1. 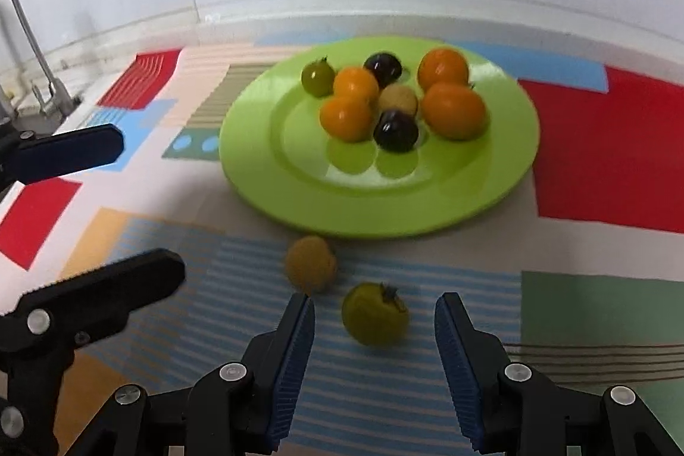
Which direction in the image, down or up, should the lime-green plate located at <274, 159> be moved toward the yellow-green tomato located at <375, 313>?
Down.
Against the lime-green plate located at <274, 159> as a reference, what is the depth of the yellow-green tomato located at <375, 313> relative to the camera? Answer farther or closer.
Closer.
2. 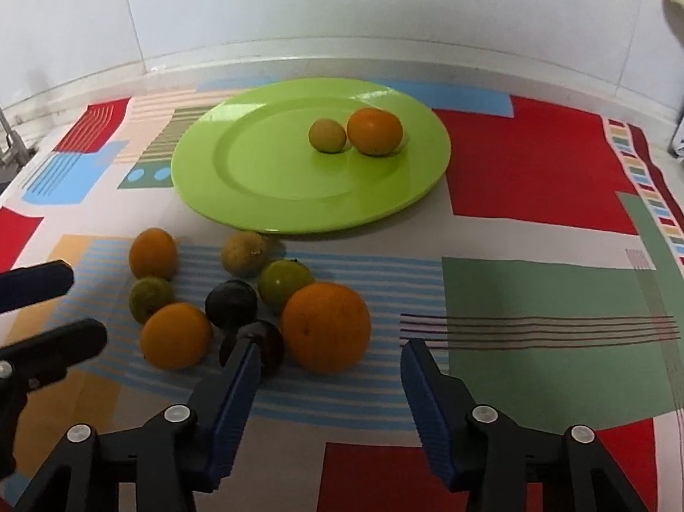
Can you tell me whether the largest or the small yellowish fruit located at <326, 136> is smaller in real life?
The small yellowish fruit.
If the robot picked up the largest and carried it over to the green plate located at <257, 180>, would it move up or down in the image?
Up.
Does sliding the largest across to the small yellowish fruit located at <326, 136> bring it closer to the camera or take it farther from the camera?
Farther.
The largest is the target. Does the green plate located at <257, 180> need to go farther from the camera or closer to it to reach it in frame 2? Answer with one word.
Closer.
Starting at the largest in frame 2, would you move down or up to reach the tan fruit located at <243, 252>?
Up.
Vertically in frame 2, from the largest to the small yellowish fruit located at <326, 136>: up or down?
Up.
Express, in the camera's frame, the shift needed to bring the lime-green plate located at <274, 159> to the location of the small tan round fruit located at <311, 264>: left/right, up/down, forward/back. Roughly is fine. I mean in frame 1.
Right by 3 centimetres, down by 6 centimetres, back by 6 centimetres.
